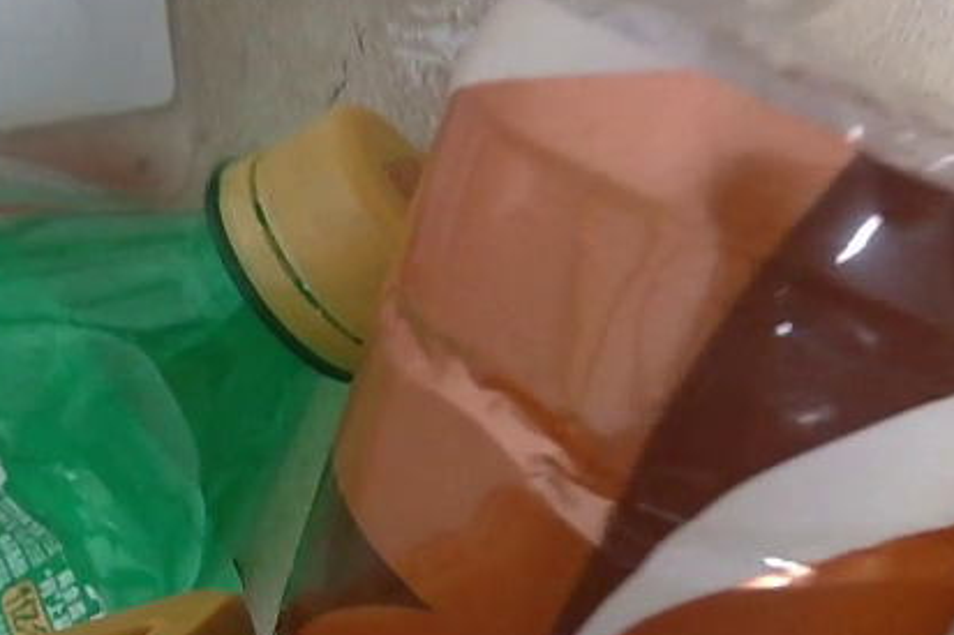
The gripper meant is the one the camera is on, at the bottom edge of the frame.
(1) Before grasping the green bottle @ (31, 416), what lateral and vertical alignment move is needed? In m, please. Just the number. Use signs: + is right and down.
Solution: (-0.068, -0.013)
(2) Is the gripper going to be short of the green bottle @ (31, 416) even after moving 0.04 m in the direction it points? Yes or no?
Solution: no
